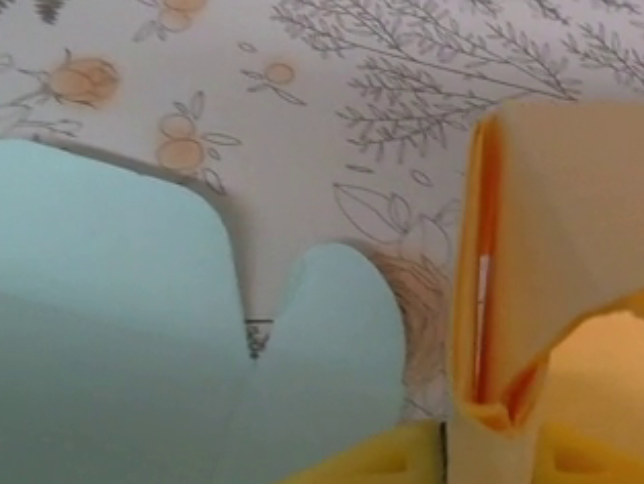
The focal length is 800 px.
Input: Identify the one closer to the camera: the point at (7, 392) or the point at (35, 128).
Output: Going with the point at (7, 392).
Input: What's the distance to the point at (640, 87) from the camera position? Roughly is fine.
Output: 270 millimetres, roughly.
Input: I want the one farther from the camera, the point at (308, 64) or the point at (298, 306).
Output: the point at (308, 64)
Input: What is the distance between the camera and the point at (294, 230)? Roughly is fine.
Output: About 235 millimetres.
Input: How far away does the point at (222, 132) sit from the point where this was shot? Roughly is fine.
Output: About 248 millimetres from the camera.
